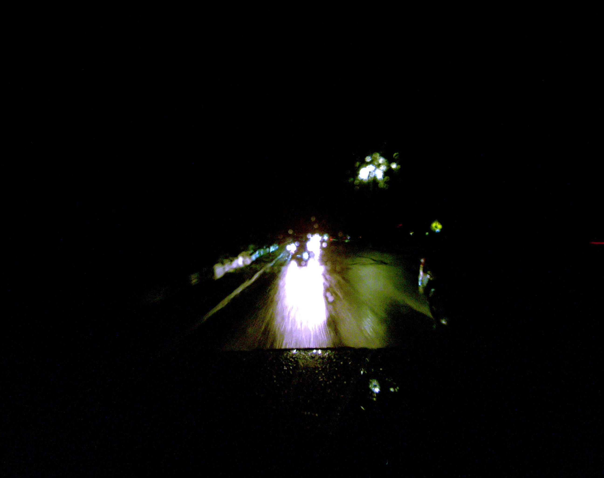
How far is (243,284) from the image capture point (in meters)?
7.16

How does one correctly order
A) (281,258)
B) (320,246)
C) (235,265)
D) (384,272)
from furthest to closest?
(320,246)
(281,258)
(384,272)
(235,265)

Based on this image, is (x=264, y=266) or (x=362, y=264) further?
(x=362, y=264)

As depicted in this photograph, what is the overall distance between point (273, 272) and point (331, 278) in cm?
328

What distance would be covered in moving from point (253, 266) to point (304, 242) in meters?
6.42

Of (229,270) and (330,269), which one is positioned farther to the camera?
(330,269)

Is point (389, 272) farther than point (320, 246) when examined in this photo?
No

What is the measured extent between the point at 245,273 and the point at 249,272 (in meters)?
0.56

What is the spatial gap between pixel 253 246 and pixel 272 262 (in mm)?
1606

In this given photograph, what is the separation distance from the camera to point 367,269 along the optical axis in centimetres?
1030

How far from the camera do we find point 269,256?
1504 cm

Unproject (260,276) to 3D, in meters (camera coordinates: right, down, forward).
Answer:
(-1.84, 1.53, 9.17)

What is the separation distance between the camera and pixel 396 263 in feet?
39.5

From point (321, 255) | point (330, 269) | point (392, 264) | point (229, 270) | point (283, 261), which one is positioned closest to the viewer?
point (229, 270)

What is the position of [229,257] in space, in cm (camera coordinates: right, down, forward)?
(-292, 65, 838)

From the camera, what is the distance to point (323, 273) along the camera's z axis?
9.63 metres

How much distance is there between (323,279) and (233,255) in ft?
12.5

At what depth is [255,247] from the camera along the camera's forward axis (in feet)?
42.8

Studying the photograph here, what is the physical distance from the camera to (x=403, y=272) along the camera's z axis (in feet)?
30.4

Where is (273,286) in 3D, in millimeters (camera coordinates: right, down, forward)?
(-1021, 1564, 7421)

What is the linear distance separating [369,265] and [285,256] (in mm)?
8505

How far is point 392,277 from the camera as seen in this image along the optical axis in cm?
827

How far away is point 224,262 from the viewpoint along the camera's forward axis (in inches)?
308
